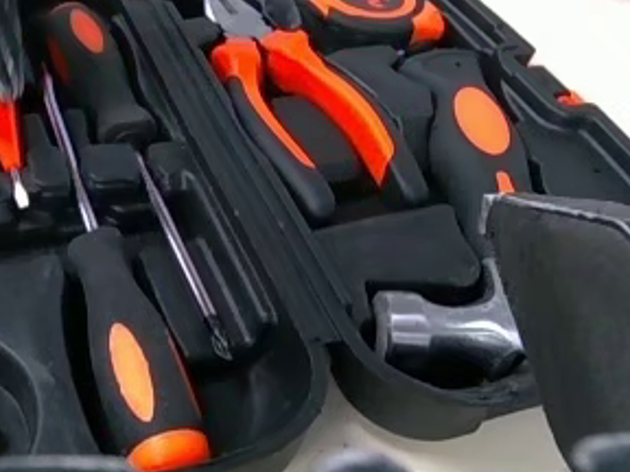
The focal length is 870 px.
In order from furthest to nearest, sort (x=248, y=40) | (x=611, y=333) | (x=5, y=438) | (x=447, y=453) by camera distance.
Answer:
(x=248, y=40)
(x=447, y=453)
(x=5, y=438)
(x=611, y=333)

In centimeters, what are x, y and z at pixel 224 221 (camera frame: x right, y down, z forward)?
(-2.9, -0.5, 27.4)

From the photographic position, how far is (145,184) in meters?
0.283

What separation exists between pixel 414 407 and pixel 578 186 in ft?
0.378

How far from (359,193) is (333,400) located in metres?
0.081

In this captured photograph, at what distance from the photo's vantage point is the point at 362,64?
348 mm

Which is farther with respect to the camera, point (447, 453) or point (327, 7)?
point (327, 7)

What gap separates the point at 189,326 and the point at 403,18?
0.622 ft

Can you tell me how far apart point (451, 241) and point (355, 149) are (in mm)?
55

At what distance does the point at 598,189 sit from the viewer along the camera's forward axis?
31.9cm

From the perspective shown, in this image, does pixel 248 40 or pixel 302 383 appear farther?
pixel 248 40

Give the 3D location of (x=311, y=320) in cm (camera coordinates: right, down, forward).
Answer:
(-0.2, 2.3, 24.7)

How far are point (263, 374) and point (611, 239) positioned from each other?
0.174m

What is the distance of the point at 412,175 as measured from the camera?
0.305 m

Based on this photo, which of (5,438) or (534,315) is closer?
(534,315)

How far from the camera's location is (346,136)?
32.4cm

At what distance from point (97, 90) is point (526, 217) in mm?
238

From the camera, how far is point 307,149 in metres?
0.314

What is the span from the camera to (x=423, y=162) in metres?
0.318

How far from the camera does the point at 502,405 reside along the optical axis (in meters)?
0.245

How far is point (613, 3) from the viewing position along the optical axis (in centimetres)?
49.0

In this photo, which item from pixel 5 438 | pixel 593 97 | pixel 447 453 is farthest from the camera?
pixel 593 97

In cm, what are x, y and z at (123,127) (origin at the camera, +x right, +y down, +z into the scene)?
(-6.7, -3.8, 29.4)
